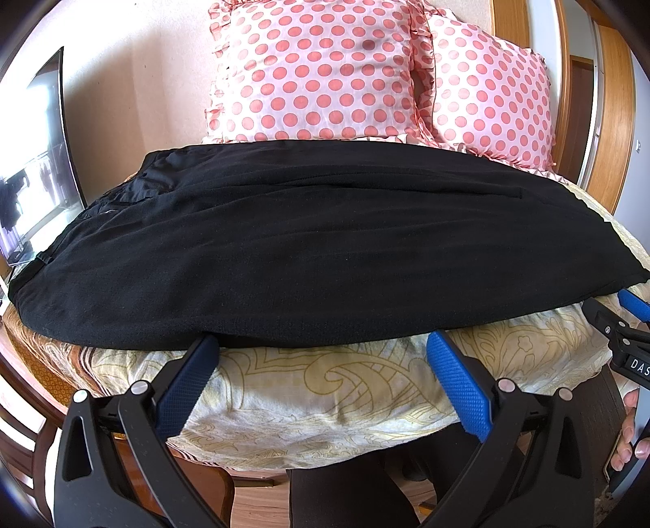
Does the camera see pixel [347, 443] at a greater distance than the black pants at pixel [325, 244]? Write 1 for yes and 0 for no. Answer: 0
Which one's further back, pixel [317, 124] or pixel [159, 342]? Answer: pixel [317, 124]
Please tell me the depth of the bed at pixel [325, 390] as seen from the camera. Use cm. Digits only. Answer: 9.9
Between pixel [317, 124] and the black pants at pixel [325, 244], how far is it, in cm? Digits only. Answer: 37.6
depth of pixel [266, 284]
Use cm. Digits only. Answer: 13.4
